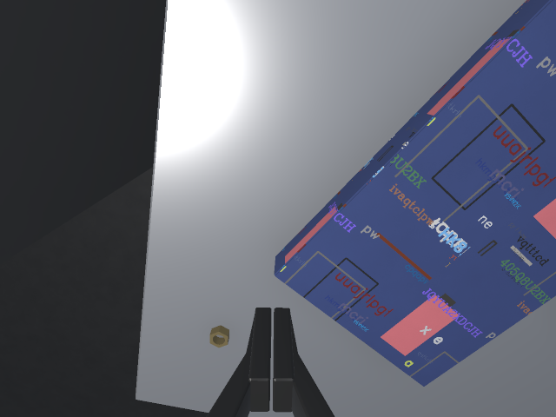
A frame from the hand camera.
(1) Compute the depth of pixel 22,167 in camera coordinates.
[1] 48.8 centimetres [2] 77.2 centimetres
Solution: 1
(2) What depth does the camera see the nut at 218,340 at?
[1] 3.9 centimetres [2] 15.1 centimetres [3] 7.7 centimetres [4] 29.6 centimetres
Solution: 4
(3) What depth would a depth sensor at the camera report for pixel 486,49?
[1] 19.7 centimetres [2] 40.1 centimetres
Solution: 1
